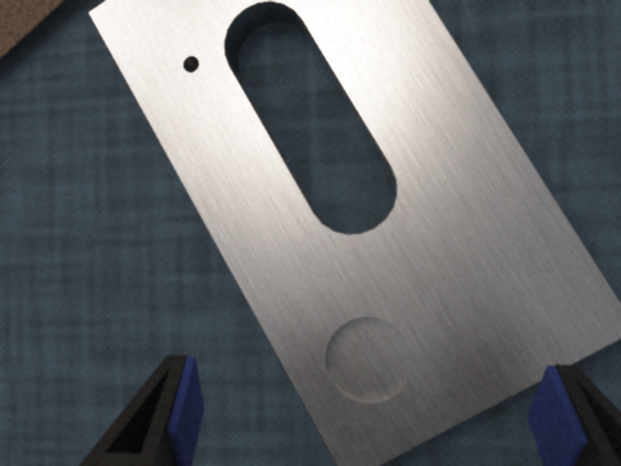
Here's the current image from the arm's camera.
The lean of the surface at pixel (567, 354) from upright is 90°.
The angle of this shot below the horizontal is 81°.
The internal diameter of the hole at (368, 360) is 26 millimetres.
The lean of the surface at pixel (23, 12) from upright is 41°.
